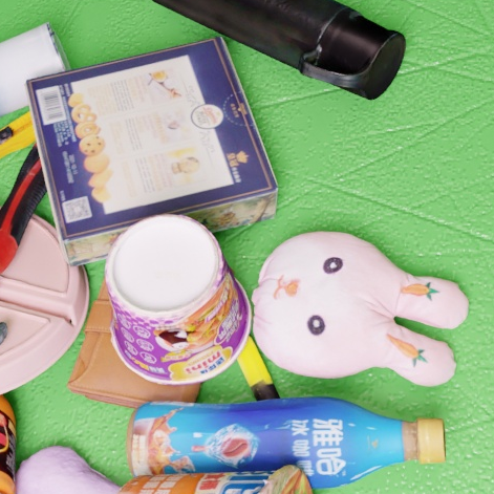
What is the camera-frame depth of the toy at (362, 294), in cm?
72.7
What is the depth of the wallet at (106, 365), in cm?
77.5
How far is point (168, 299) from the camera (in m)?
0.662
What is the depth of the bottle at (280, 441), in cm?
67.8
